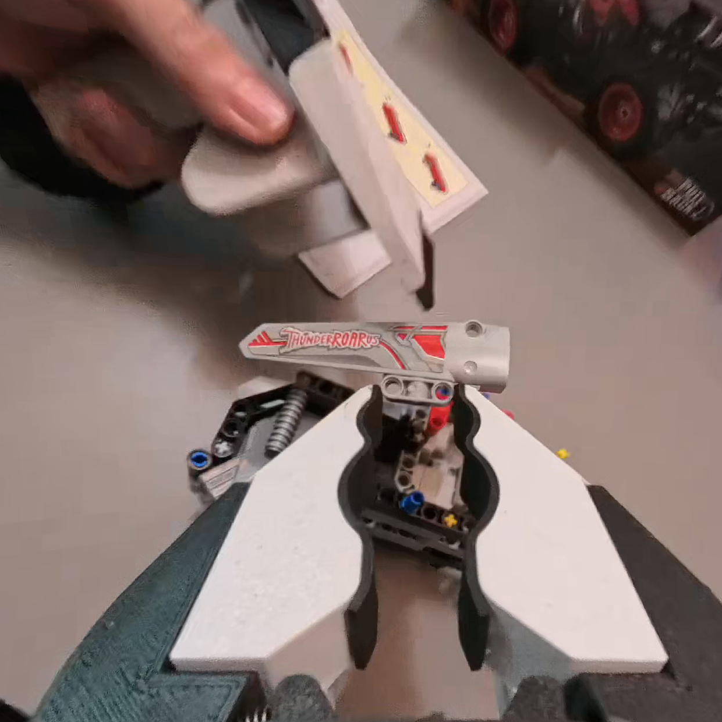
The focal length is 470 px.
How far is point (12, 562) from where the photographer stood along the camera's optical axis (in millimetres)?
173

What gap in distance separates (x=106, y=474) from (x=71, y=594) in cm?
4.4

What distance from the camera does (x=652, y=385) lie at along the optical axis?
278 millimetres

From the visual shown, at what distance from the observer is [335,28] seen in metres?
0.308

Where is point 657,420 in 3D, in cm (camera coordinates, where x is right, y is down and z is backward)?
(18.5, 3.9, -26.9)

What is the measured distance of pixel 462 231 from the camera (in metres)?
0.283

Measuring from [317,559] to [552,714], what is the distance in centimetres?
4.1

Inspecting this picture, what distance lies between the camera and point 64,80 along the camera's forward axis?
180mm

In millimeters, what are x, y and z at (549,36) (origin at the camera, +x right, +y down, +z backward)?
(124, -201, -322)

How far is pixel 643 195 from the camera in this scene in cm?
34.0

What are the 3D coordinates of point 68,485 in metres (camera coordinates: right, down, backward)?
(-0.108, 0.050, -0.187)

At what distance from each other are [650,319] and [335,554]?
304mm

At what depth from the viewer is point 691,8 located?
268 millimetres

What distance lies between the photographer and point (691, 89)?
288 millimetres

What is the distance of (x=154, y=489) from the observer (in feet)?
0.632
